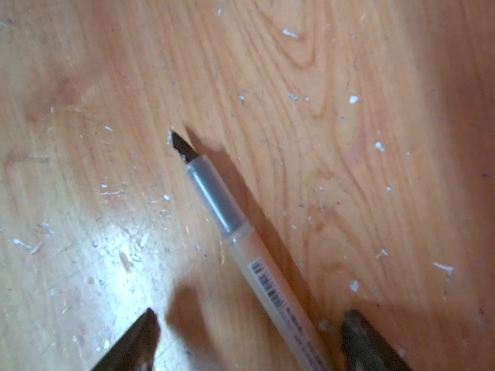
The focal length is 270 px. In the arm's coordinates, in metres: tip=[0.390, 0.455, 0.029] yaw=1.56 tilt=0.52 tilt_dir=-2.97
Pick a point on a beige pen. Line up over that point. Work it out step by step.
Beige pen: pixel (261, 272)
Spot straight below the gripper: (248, 315)
Offset right in the image ~ 0.005 m
Offset up in the image ~ 0.018 m
Image right, in the arm's axes = (cos(yaw), sin(yaw)) = (cos(1.56), sin(1.56)) = (0.011, 1.000)
Image up, in the arm's axes = (-sin(yaw), cos(yaw)) = (-1.000, 0.011)
Move = offset right * image right + offset up * image up = 0.005 * (0.011, 1.000) + 0.018 * (-1.000, 0.011) = (-0.018, 0.005) m
Target = tip + move = (0.390, 0.455) + (-0.018, 0.005) = (0.372, 0.460) m
Length of the move = sqrt((-0.018)**2 + 0.005**2) = 0.019 m
Lined up already (within 0.02 m)? 0.019 < 0.02, so yes
